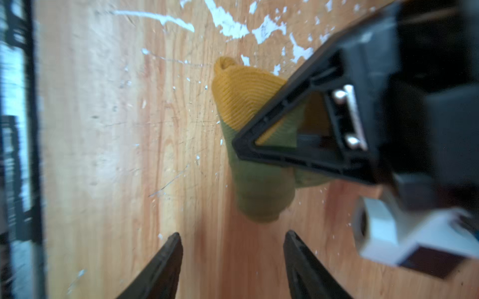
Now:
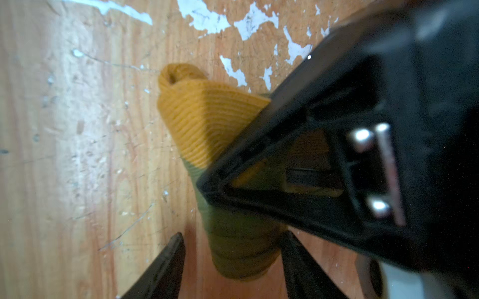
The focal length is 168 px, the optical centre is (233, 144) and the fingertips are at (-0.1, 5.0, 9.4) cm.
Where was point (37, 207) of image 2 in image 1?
[111, 159]
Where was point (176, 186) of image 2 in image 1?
[205, 152]
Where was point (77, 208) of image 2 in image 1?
[136, 163]
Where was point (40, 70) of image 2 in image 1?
[120, 62]
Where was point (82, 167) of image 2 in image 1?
[142, 132]
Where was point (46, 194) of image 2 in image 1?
[118, 150]
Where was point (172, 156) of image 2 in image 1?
[204, 129]
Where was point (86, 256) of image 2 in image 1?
[140, 200]
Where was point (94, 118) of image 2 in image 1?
[152, 97]
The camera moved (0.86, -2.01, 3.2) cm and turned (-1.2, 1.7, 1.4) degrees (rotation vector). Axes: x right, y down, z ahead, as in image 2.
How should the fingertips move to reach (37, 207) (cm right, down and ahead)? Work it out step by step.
In image 1: (111, 159)
Lens distortion: small
With the camera's turn undone = (111, 159) rotated by (1.2, -1.7, -1.4) degrees = (104, 159)
Disparity in x = 104 - 37 = 67 px
Pixels from centre = 104 - 233 = -129 px
Depth = (focal length · move right - pixels from centre · move ahead) / disparity = (168 · 0.86 - (-129) · 3.2) / 67 = (144.48 - (-412.8)) / 67 = 557.28 / 67 = 8.3 cm
Right of the camera ≈ -9.8 cm
Down from the camera ≈ 2.9 cm
Offset = (right, down, depth) - fingertips = (-9.8, 2.9, 8.3) - (-0.1, 5.0, 9.4) = (-9.7, -2.1, -1.1) cm
If I closed now, would that point be between the fingertips? no
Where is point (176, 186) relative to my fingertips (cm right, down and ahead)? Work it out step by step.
In image 1: (205, 152)
Lens distortion: small, but non-square pixels can throw off triangulation
Estimated depth ≈ 10.4 cm
Right of the camera ≈ -3.6 cm
Down from the camera ≈ 2.4 cm
Offset = (right, down, depth) - fingertips = (-3.6, 2.4, 10.4) - (-0.1, 5.0, 9.4) = (-3.5, -2.6, 1.0) cm
If I closed now, would that point be between the fingertips? no
